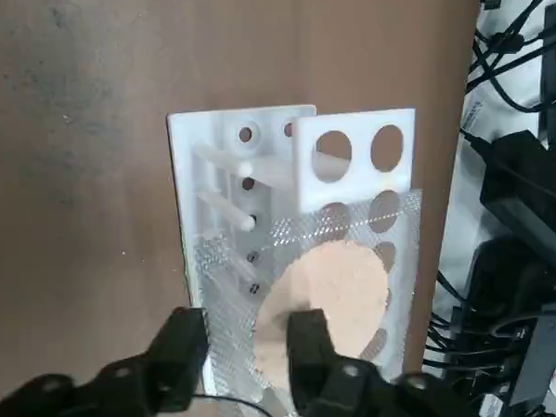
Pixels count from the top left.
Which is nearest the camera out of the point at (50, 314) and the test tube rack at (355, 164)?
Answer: test tube rack at (355, 164)
